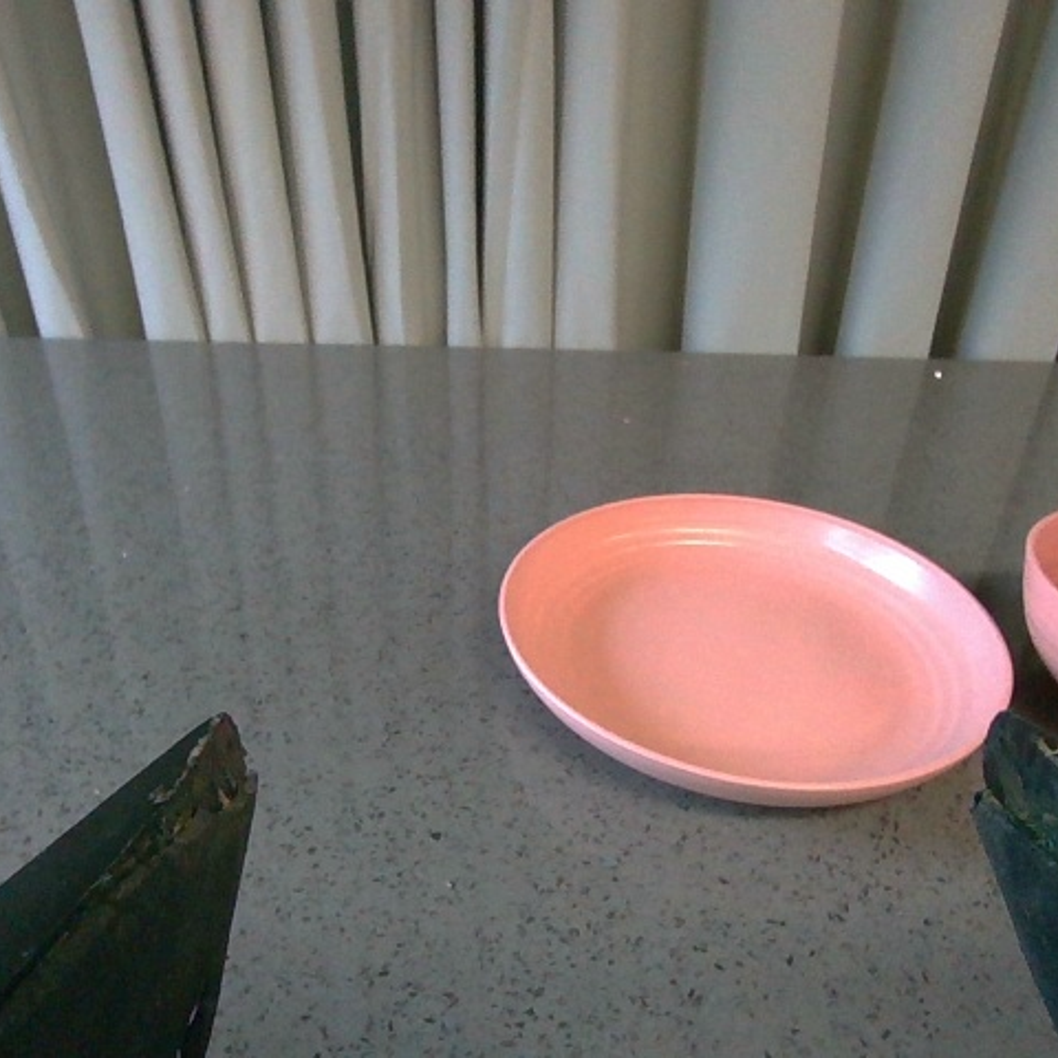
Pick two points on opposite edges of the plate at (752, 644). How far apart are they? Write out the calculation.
Physical span: about 18.6 cm
Edge pixels: (498, 600), (1008, 702)
Apparent span = sqrt((1008 - 498)^2 + (702 - 600)^2) = 520 px
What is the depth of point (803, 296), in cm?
71.1
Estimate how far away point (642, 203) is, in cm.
68.4
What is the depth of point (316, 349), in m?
0.724
